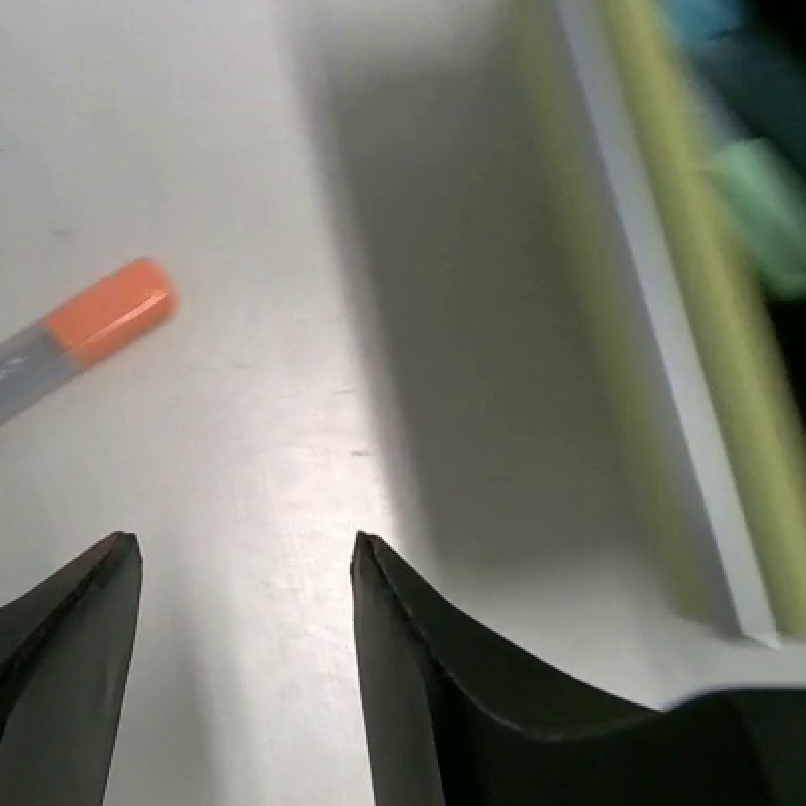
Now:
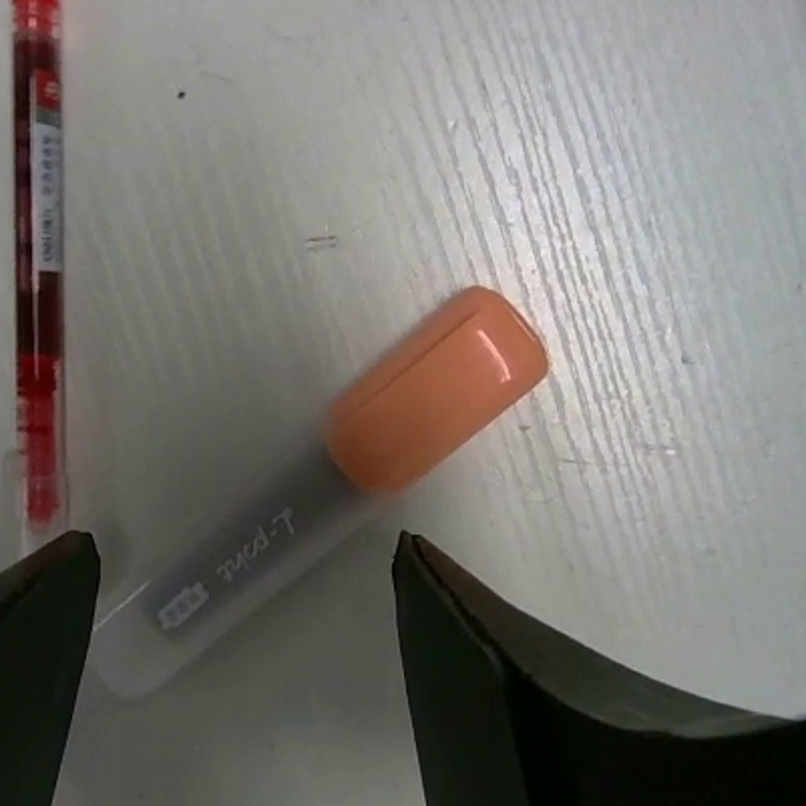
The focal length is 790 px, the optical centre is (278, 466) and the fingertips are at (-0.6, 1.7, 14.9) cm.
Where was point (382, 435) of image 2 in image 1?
[80, 317]
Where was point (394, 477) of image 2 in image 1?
[84, 341]
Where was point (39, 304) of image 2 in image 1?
out of view
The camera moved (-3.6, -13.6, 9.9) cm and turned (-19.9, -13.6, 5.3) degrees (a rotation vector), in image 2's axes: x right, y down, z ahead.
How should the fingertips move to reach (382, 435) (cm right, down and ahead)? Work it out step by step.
Same point in image 1: (80, 317)
Lens distortion: small
With the camera's turn undone = (80, 317) rotated by (19.9, 13.6, -5.3) degrees = (232, 23)
Parallax in y = 23 - 435 = -412 px
Pixels from centre = 23 - 466 = -443 px
Depth = (focal length * move down - pixels from centre * move ahead) / parallax = (790 * (-13.6) - (-443) * 9.9) / (-412) = (-10744 - (-4385.7)) / (-412) = -6358.3 / (-412) = 15.4 cm
Right of the camera = (x - centre x) * depth / focal length = (382 - 278) * 15.4 / 790 = 2.0 cm
Down from the camera = (y - centre y) * depth / focal length = (435 - 466) * 15.4 / 790 = -0.6 cm
From the fingertips = (right, down, depth) - fingertips = (2.0, -0.6, 15.4) - (-0.6, 1.7, 14.9) = (2.6, -2.3, 0.5) cm
Between the fingers? no
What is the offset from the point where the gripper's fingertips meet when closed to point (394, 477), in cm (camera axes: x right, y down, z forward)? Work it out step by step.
Same point in image 1: (84, 341)
Lens distortion: small
With the camera's turn undone = (84, 341) rotated by (19.9, 13.6, -5.3) degrees = (240, 51)
Parallax in y = 51 - 477 = -426 px
Pixels from centre = 51 - 466 = -415 px
Depth = (focal length * move down - pixels from centre * move ahead) / parallax = (790 * (-13.6) - (-415) * 9.9) / (-426) = (-10744 - (-4108.5)) / (-426) = -6635.5 / (-426) = 15.6 cm
Right of the camera = (x - centre x) * depth / focal length = (394 - 278) * 15.6 / 790 = 2.3 cm
Down from the camera = (y - centre y) * depth / focal length = (477 - 466) * 15.6 / 790 = 0.2 cm
From the fingertips = (right, down, depth) - fingertips = (2.3, 0.2, 15.6) - (-0.6, 1.7, 14.9) = (2.9, -1.5, 0.7) cm
Between the fingers? maybe
